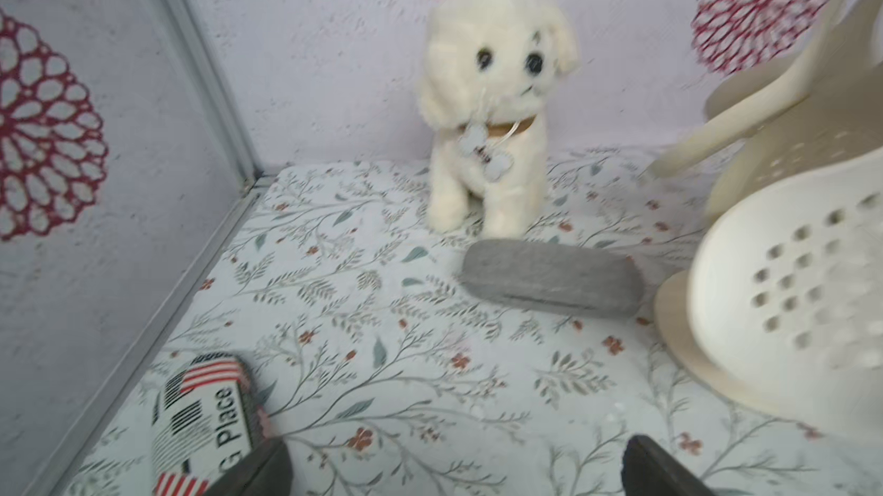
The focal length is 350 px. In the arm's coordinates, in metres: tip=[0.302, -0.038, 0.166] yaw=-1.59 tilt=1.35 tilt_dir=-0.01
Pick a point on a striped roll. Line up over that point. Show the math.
Striped roll: pixel (208, 422)
Where the gripper would land: below the image
Offset right in the image: about -0.160 m
Offset up in the image: about 0.064 m
Image right, in the arm's axes = (cos(yaw), sin(yaw)) = (cos(-1.59), sin(-1.59)) = (-0.019, -1.000)
Image up, in the arm's axes = (-sin(yaw), cos(yaw)) = (1.000, -0.019)
Move = offset right * image right + offset up * image up = -0.160 * (-0.019, -1.000) + 0.064 * (1.000, -0.019) = (0.067, 0.159) m
New position = tip + move = (0.302, -0.038) + (0.067, 0.159) = (0.369, 0.121) m
Length of the move = sqrt(0.067^2 + 0.159^2) = 0.173 m
Already lined up (within 0.02 m)? 0.173 >= 0.02, so no
